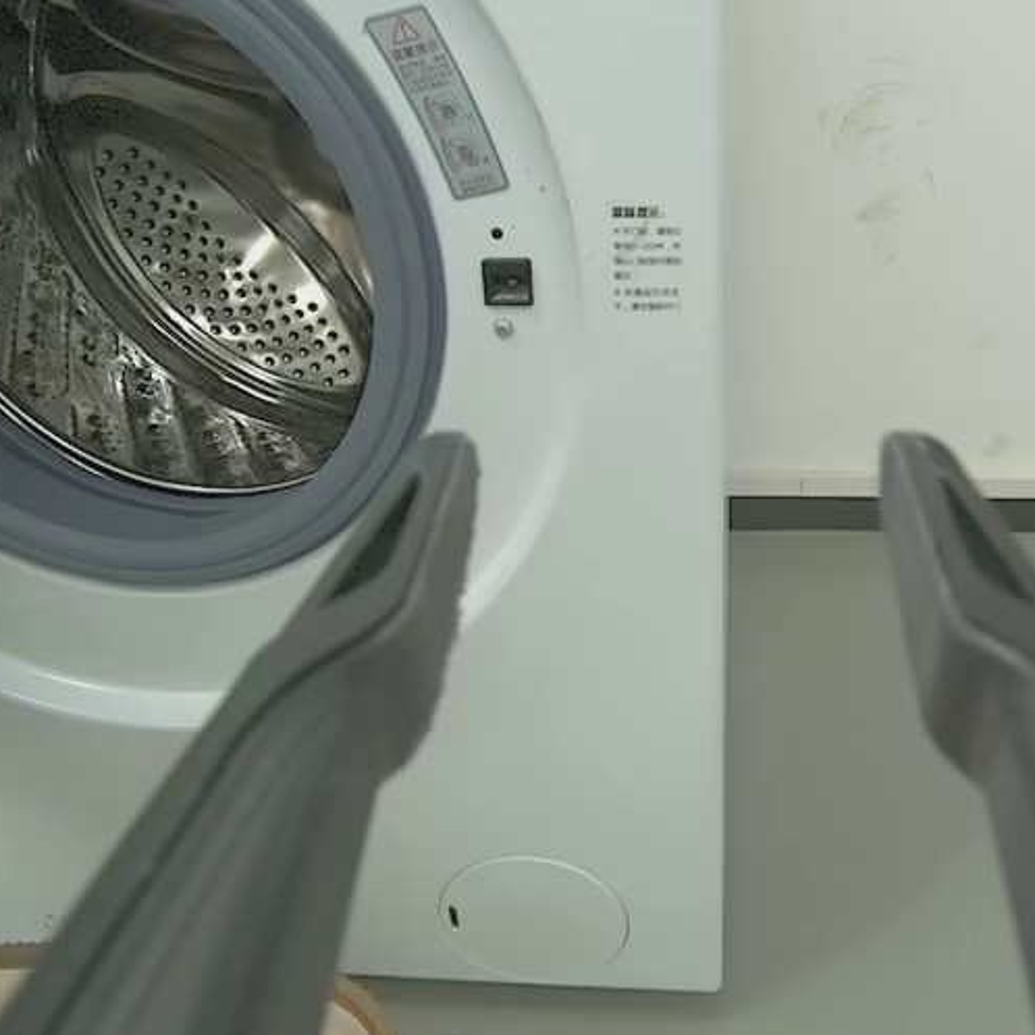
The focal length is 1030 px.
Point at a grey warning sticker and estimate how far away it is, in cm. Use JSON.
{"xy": [404, 34], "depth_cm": 42.5}
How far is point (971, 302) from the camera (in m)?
1.055
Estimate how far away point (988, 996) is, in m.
0.659
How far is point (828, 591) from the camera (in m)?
1.078
